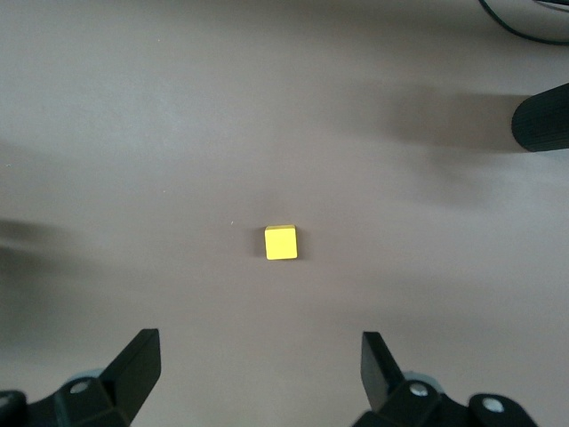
> How far are the gripper fingertips from the yellow block at (280, 242)?
a: 19.6 centimetres
b: 162.1 centimetres
c: 80.2 centimetres
d: 39.6 centimetres
d
